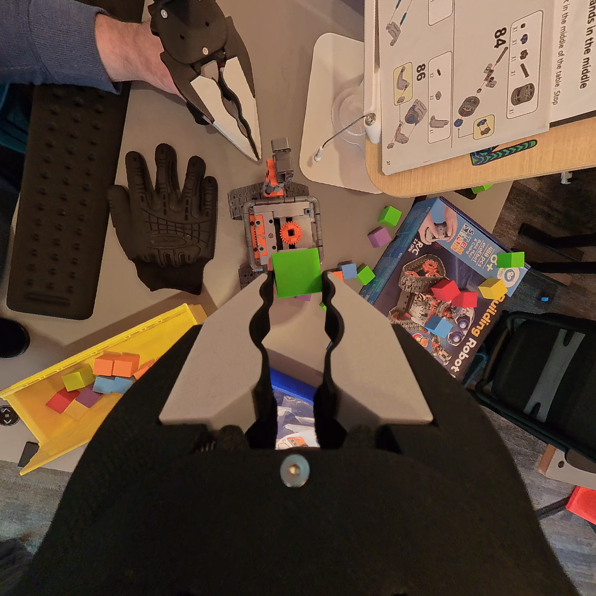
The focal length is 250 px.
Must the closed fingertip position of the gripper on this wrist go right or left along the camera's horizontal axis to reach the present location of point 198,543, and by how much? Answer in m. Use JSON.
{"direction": "left", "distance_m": 0.017}

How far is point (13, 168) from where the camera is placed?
536 mm

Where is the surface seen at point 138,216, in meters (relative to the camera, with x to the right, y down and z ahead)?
(-0.232, -0.118, 0.363)

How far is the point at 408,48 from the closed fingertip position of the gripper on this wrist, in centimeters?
25.5

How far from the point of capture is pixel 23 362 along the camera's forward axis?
1.281ft

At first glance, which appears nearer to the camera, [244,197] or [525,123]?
[525,123]

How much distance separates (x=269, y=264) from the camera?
0.942ft

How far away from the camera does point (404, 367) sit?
0.251 feet

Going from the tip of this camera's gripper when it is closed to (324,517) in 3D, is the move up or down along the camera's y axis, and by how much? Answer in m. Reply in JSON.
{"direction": "down", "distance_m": 0.053}

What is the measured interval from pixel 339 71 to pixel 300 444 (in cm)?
59.7

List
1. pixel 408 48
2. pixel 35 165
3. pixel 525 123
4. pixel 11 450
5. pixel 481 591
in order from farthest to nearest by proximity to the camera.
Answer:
pixel 11 450
pixel 35 165
pixel 408 48
pixel 525 123
pixel 481 591

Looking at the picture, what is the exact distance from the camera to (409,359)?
0.260 ft

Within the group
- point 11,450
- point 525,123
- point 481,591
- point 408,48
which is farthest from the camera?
point 11,450

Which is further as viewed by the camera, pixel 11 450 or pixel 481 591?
pixel 11 450

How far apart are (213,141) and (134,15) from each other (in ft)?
0.590

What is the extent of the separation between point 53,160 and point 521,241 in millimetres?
2343

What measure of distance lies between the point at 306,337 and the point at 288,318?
0.049m

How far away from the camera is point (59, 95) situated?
0.334 meters

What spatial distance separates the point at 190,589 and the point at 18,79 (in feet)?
1.730

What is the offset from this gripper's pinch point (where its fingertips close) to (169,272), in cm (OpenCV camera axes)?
(-20.3, -2.5, 24.1)

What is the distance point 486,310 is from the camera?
44.5 cm

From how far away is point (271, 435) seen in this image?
38.5 centimetres

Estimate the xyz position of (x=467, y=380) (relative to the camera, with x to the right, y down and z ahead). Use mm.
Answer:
(1119, 544, 1649)

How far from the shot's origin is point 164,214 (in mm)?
370

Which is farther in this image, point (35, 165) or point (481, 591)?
point (35, 165)

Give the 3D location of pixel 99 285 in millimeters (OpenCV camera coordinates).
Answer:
(-313, -20, 394)

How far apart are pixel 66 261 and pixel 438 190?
494 millimetres
